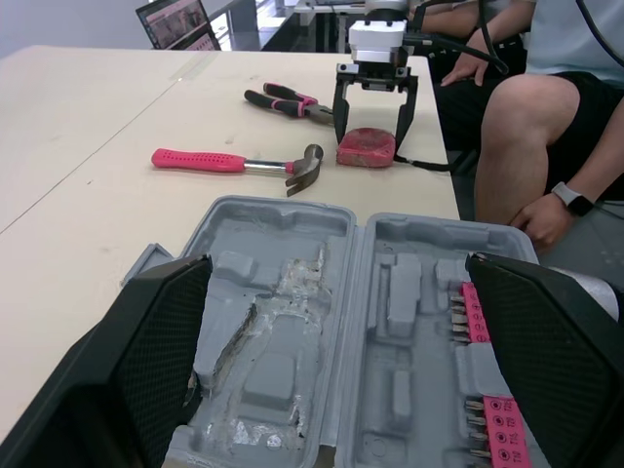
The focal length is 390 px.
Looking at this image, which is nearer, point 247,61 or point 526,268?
point 526,268

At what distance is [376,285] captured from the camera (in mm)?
254

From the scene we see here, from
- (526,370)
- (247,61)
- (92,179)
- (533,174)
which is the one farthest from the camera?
(533,174)

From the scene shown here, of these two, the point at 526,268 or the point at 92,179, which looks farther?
the point at 92,179

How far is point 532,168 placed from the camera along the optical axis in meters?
0.76

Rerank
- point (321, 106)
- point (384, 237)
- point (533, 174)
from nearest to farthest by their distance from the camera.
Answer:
point (384, 237) < point (321, 106) < point (533, 174)

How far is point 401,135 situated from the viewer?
400mm

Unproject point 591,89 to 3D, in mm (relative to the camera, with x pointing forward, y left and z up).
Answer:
(750, -566, 289)

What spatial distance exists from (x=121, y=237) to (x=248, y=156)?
0.520ft

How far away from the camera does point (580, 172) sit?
0.76 metres

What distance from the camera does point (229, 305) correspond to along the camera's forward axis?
0.25m

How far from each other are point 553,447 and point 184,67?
0.70 meters

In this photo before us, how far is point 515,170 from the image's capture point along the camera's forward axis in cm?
77.0

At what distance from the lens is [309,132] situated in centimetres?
45.3

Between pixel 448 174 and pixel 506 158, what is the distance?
0.47m

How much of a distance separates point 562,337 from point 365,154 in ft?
1.11

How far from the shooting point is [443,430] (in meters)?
0.19

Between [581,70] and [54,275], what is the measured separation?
42.67 inches

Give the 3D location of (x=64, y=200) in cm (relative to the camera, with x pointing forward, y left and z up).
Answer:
(36.0, 22.9, 3.2)

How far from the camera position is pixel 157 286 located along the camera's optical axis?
2.83 inches

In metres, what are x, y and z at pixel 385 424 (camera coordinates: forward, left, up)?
(0.191, -0.039, -0.096)

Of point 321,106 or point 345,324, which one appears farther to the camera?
point 321,106

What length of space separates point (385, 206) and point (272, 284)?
140mm
